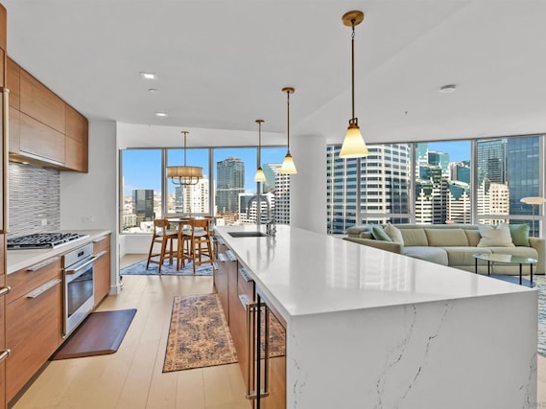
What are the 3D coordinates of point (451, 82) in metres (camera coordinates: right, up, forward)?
(1.88, 1.28, 3.16)

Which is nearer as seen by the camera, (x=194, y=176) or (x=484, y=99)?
(x=484, y=99)

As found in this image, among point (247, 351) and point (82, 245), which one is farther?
point (82, 245)

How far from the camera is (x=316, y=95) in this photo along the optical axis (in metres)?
3.13

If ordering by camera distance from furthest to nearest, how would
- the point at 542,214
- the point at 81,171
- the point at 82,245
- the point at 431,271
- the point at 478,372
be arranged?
the point at 542,214
the point at 81,171
the point at 82,245
the point at 431,271
the point at 478,372

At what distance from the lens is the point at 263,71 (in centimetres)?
251

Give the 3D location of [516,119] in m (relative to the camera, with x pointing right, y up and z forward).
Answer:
(3.75, 1.32, 4.65)

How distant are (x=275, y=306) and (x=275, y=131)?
4.02 meters

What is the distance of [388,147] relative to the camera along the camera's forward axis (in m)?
6.71

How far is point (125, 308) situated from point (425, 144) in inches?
252

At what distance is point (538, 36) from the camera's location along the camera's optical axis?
7.52 feet

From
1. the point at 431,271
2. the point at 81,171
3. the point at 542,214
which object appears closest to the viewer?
the point at 431,271

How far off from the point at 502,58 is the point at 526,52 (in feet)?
0.53

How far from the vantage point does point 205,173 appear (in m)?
7.01

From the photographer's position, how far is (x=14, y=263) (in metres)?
1.76

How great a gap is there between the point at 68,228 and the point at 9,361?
2274mm

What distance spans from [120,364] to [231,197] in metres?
5.09

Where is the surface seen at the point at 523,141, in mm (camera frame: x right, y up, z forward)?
(4885, 1236, 5886)

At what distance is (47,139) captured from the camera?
9.06 feet

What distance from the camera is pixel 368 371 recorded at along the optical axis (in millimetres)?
1009

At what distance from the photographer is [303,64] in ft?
7.87

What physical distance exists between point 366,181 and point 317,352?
623 cm

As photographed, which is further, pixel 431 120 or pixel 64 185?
pixel 431 120
